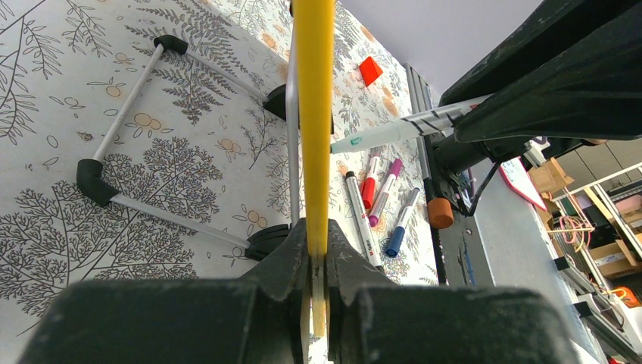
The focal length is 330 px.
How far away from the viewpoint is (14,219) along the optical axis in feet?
0.462

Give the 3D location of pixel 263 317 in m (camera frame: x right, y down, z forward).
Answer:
(-0.008, 0.017, 0.041)

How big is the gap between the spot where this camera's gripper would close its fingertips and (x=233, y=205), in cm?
9.6

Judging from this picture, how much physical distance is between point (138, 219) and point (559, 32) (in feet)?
0.697

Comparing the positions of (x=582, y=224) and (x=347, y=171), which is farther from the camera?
(x=582, y=224)

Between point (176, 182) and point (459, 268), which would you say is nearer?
point (176, 182)

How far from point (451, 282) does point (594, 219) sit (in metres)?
3.964

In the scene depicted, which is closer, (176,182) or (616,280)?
(176,182)

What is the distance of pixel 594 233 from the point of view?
129.82 inches

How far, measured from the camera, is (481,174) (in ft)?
2.284

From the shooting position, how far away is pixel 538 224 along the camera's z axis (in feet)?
2.813

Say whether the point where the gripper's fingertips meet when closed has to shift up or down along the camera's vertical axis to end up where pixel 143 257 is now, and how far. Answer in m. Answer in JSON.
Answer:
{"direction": "down", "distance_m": 0.019}

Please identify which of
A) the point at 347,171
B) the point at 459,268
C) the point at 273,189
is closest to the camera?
the point at 273,189

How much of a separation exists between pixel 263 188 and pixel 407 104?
1.448ft

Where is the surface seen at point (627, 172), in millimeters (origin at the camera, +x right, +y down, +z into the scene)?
(3200, -136, 3382)

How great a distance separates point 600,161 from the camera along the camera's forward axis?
3545 millimetres

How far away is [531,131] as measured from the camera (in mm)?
140

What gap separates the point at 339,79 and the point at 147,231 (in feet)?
1.139

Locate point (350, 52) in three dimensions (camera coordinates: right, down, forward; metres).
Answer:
(0.047, -0.220, 0.539)

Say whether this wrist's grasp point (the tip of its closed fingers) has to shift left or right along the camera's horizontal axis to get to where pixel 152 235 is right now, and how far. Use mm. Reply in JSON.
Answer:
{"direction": "left", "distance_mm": 91}

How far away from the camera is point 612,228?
319.5cm

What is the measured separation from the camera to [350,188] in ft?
1.069

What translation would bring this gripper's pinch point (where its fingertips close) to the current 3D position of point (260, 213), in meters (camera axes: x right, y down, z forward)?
(-0.043, 0.002, 0.088)

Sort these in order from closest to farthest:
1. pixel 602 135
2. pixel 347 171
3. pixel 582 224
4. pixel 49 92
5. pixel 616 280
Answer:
1. pixel 602 135
2. pixel 49 92
3. pixel 347 171
4. pixel 616 280
5. pixel 582 224

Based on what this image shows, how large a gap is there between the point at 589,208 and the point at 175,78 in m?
4.304

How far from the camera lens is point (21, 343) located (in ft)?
0.409

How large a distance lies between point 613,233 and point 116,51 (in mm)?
4262
